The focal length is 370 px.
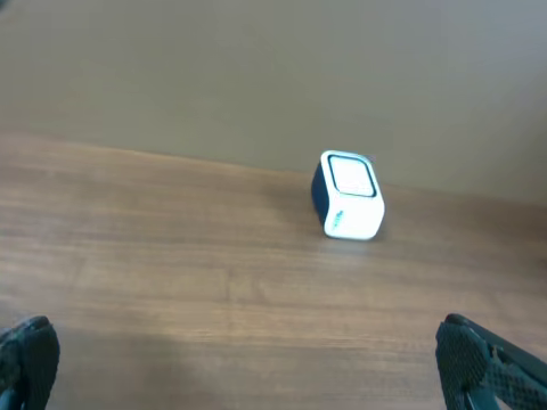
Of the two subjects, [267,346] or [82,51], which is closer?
[267,346]

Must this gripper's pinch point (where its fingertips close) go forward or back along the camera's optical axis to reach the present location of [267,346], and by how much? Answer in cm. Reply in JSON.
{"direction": "forward", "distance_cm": 27.5}

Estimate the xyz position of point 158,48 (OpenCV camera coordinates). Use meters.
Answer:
(-0.174, -0.238, 0.550)

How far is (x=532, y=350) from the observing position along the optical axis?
1.533ft

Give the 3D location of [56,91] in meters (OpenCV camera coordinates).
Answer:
(-0.342, -0.179, 0.559)

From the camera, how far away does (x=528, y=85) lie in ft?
2.246

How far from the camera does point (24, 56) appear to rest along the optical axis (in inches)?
20.62

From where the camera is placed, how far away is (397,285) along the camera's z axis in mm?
504

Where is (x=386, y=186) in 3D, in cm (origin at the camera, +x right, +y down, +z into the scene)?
(22.6, -3.8, 75.8)

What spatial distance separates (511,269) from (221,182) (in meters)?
0.487

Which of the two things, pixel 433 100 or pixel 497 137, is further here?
pixel 497 137

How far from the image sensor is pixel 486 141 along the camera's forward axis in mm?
739

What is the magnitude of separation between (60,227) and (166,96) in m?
0.273

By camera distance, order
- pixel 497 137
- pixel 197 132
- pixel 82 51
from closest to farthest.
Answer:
pixel 82 51
pixel 197 132
pixel 497 137

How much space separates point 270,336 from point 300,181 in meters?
0.352

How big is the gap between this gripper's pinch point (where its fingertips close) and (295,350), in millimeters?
304

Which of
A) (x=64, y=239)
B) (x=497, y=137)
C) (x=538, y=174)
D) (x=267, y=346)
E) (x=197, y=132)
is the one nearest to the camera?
(x=267, y=346)

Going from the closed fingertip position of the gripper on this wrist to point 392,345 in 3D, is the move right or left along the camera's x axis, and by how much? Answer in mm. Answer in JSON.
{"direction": "right", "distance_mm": 137}

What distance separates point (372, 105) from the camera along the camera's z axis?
65.9cm

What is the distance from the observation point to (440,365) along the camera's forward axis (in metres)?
0.094

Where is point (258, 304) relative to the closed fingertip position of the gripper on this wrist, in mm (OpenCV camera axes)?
(-11, 77, 318)

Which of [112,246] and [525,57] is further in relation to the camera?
[525,57]

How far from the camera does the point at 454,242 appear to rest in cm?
63.9

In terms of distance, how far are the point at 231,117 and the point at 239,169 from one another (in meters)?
0.092

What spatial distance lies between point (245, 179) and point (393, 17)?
34.4 cm

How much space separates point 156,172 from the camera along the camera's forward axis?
587 mm

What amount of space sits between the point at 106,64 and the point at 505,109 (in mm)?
702
